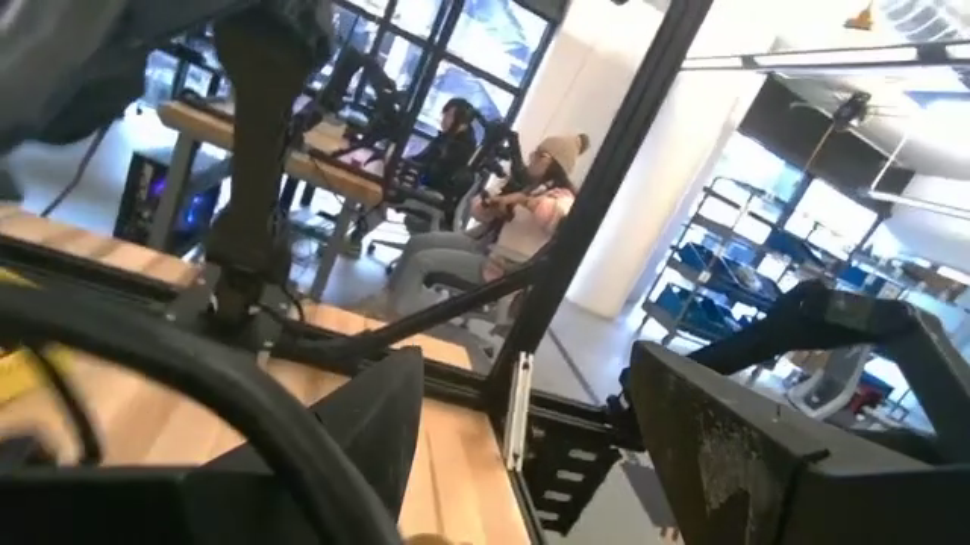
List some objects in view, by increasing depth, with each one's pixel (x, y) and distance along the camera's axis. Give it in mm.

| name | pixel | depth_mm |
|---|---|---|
| wooden workbench | [459, 489] | 530 |
| wooden workbench | [200, 126] | 1689 |
| blue storage bin | [705, 318] | 4208 |
| blue storage bin | [779, 241] | 4429 |

